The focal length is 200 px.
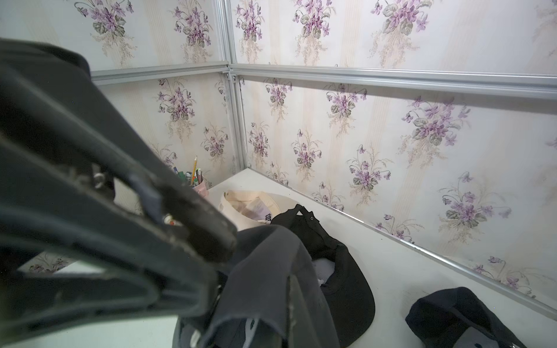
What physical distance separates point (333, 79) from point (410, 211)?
38.9 cm

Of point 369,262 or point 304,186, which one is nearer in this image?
point 369,262

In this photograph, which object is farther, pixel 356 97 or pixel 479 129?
pixel 356 97

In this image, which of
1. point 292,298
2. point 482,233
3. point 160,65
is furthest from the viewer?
point 160,65

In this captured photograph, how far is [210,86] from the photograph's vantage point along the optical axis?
71.9cm

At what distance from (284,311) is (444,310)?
1.384 feet

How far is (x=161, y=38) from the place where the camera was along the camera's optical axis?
56.5 centimetres

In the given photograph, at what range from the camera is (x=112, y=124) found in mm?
61

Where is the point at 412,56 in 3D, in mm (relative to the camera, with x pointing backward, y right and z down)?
(-415, 285, -233)

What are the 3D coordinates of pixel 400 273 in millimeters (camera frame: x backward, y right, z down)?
(-465, 290, 219)

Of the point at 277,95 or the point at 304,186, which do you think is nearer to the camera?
the point at 277,95

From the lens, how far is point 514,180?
0.385 metres

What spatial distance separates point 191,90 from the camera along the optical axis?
673 millimetres

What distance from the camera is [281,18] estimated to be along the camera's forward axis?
0.561 metres

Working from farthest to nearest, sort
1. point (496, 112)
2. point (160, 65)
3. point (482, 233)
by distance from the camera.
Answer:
point (160, 65) > point (482, 233) > point (496, 112)

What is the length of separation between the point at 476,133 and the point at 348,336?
44.7 centimetres

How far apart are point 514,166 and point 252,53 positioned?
0.722 metres

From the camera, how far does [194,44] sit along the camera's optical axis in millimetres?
633

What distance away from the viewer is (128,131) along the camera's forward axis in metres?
0.063

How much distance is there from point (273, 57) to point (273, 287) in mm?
671

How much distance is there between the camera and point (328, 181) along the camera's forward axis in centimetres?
67.0

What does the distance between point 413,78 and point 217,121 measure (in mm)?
644

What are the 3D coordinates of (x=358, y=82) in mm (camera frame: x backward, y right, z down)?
(-460, 187, -201)
